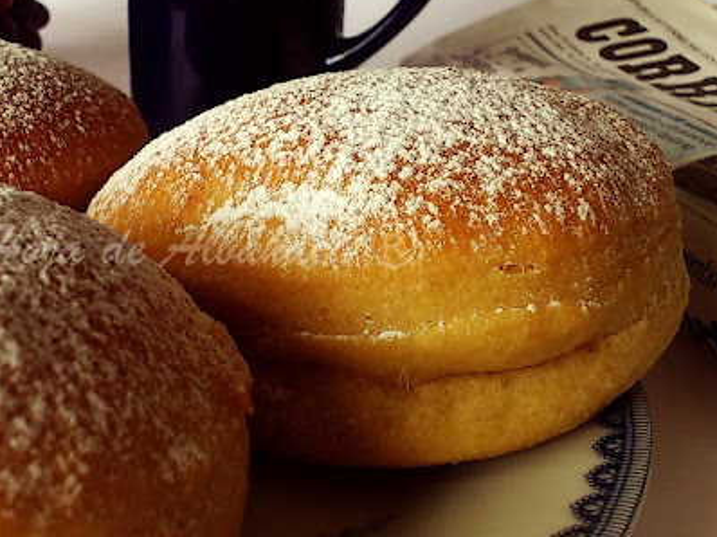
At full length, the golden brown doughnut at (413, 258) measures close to 3.9 in.
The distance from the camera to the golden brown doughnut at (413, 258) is 10.7 in.
